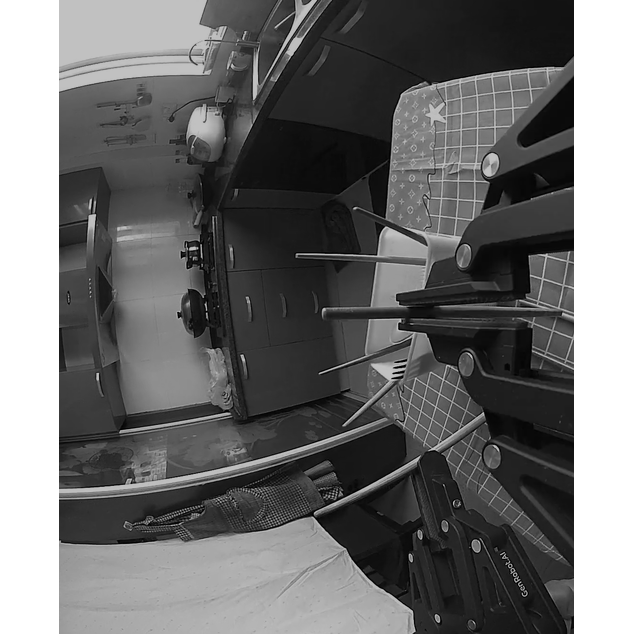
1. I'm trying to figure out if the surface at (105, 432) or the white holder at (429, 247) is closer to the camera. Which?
the white holder at (429, 247)
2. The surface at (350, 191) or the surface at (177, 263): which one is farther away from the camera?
the surface at (177, 263)
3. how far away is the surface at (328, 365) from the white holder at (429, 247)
180 cm
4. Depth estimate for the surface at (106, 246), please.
167 cm
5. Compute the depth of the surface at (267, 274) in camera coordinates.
181 cm
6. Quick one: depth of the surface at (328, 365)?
197 cm
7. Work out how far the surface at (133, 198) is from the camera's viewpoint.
188 cm
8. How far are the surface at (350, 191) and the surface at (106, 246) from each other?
176 cm
